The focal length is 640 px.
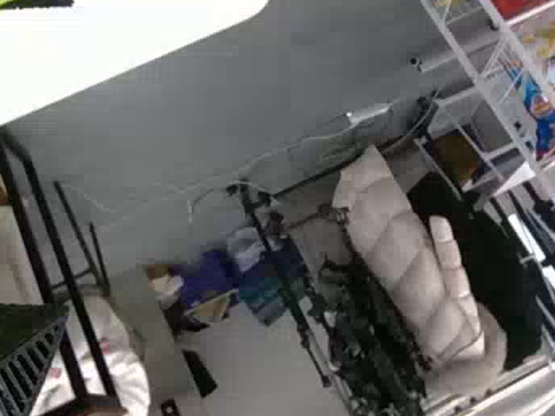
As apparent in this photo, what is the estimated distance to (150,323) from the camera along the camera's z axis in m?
3.802

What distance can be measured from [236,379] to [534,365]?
2122mm

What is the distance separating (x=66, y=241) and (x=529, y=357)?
8.105 ft

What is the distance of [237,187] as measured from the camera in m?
3.414

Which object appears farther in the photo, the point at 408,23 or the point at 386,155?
the point at 386,155

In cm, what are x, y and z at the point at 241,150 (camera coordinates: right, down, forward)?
(-17.5, -28.2, 307.4)

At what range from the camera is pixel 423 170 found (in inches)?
155.72

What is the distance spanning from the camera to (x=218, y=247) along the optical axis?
167.13 inches

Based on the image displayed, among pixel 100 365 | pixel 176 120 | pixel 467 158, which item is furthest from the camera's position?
pixel 467 158

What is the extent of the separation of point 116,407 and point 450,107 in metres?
2.634

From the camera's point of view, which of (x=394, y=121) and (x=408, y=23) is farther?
(x=394, y=121)

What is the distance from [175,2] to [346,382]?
2.790 meters

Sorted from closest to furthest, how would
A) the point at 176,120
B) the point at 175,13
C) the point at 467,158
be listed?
the point at 175,13 < the point at 176,120 < the point at 467,158

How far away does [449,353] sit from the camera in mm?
3283

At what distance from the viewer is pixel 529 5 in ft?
4.899

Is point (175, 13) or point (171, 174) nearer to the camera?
point (175, 13)

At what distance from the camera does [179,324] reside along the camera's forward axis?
181.96 inches

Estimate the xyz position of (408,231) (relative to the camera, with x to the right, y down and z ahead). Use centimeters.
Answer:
(67.2, 11.5, 325.1)

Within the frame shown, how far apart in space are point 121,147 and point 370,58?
1.152 meters

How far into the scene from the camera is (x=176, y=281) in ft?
13.777

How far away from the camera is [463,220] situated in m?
3.367

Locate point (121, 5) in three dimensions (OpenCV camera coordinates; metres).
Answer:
(-0.175, -0.229, 0.700)

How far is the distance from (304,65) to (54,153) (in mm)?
1053
